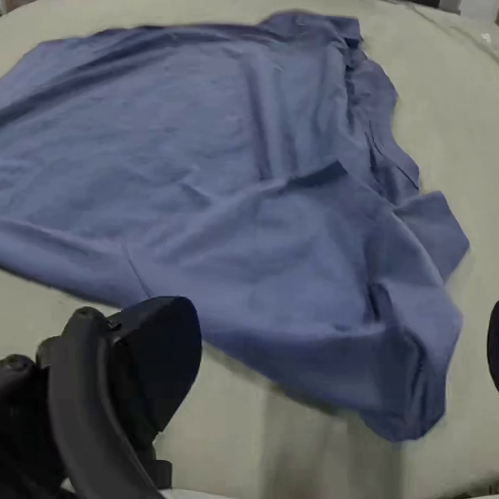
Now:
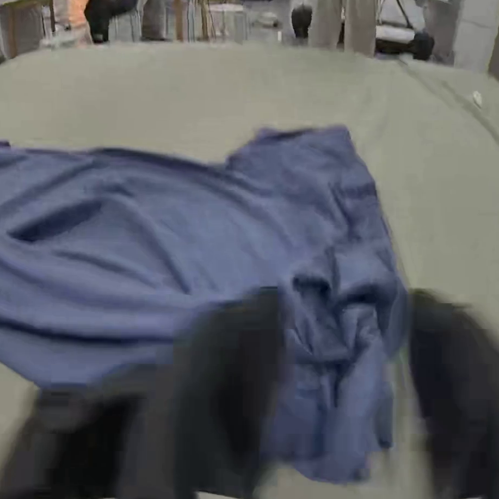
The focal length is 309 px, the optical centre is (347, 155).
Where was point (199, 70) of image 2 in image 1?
[210, 2]
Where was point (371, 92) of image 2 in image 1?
[382, 24]
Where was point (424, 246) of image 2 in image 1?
[445, 140]
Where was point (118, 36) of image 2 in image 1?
out of view
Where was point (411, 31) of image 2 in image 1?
out of view
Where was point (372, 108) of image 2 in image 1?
[385, 35]
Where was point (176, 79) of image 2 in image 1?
[186, 9]
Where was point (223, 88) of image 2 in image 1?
[236, 14]
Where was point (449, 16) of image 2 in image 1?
out of view
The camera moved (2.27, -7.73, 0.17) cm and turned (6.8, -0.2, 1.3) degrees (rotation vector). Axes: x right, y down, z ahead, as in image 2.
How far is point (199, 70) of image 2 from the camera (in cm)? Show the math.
In image 1: (210, 2)
Lens distortion: too large to triangulate
Depth by eye ≈ 69.5 cm
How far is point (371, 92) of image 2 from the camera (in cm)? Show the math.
In image 1: (382, 24)
Lens distortion: too large to triangulate
Depth by eye ≈ 69.8 cm
